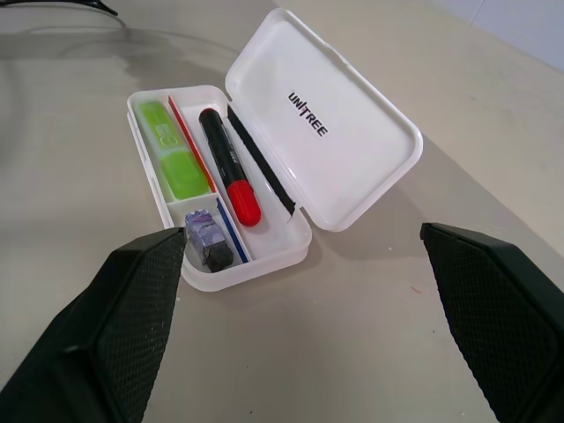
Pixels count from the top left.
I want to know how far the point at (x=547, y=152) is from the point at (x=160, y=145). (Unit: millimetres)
445 mm.
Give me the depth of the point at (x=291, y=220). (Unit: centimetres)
26.9 cm.
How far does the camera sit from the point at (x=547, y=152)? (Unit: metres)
0.421 m.
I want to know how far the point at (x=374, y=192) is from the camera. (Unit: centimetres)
22.2 cm.
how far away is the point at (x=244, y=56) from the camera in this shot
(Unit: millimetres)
330 mm.
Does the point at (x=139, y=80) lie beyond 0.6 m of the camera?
No.
